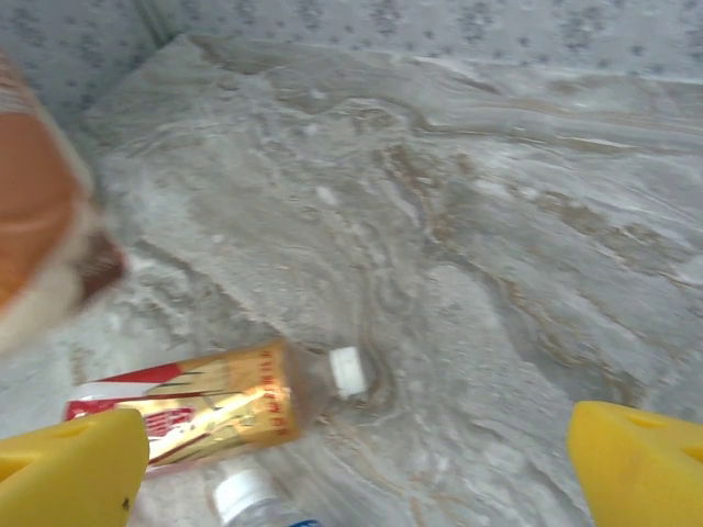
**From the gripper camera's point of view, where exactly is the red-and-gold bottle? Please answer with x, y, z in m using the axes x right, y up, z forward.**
(-0.082, -0.086, 0.247)

